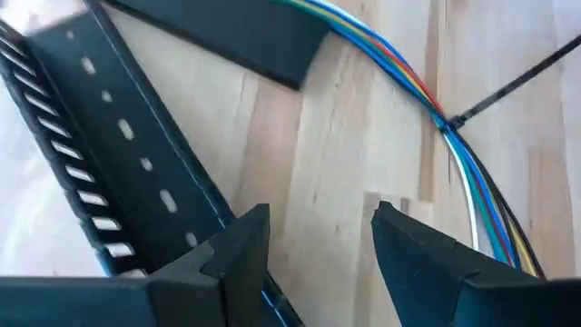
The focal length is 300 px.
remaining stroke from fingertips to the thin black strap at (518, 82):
12 cm
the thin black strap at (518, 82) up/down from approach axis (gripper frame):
4 cm up
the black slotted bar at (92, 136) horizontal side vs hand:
left
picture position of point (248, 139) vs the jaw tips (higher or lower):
higher
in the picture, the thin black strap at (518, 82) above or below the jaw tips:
above
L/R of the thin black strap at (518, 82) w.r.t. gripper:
right
